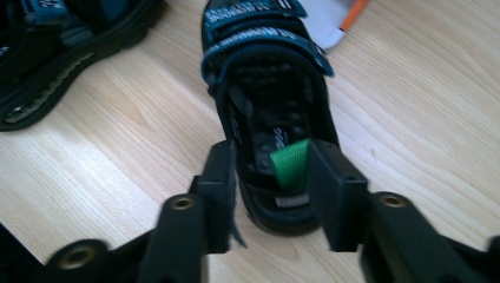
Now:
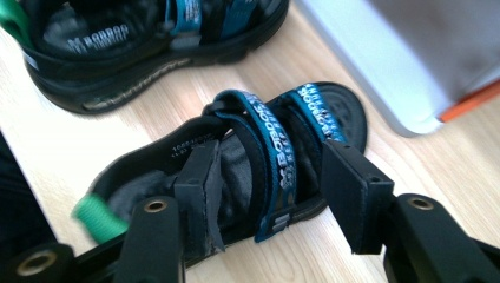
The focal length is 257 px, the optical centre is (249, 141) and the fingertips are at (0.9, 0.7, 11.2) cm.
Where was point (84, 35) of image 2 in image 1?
out of view
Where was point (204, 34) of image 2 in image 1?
[91, 22]
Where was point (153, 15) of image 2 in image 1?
[13, 13]
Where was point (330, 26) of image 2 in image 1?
out of view
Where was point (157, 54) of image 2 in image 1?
[55, 54]
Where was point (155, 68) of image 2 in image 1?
[63, 69]
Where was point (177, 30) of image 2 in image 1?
[39, 18]
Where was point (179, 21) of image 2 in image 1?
[37, 9]
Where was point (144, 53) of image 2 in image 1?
[34, 53]
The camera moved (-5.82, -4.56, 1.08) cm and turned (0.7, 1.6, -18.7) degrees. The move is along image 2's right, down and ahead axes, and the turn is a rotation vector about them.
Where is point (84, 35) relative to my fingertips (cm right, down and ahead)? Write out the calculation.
Same point in image 1: out of view, so can't triangulate
Estimated depth: about 13.9 cm
Right of the camera = (x - centre x) * depth / focal length = (84 - 249) * 13.9 / 257 = -8.9 cm
Down from the camera = (y - centre y) * depth / focal length = (35 - 141) * 13.9 / 257 = -5.7 cm
From the fingertips = (right, down, depth) - fingertips = (-8.9, -5.7, 13.9) - (0.9, 0.7, 11.2) = (-9.8, -6.4, 2.7) cm
If I closed now, would that point be between the fingertips? no
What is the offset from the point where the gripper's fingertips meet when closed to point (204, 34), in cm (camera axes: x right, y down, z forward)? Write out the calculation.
Same point in image 1: (91, 22)
Lens distortion: small
Corrected for the turn = (91, 22) rotated by (-0.7, -1.6, 18.7) degrees = (129, -22)
Parallax in x = 129 - 204 = -75 px
Pixels from centre = 129 - 249 = -120 px
Depth = (focal length * move right - pixels from centre * move ahead) / parallax = (257 * (-5.82) - (-120) * 1.08) / (-75) = (-1495.74 - (-129.6)) / (-75) = -1366.14 / (-75) = 18.2 cm
Right of the camera = (x - centre x) * depth / focal length = (204 - 249) * 18.2 / 257 = -3.2 cm
Down from the camera = (y - centre y) * depth / focal length = (34 - 141) * 18.2 / 257 = -7.6 cm
From the fingertips = (right, down, depth) - fingertips = (-3.2, -7.6, 18.2) - (0.9, 0.7, 11.2) = (-4.1, -8.3, 7.0) cm
If I closed now, would that point be between the fingertips? no
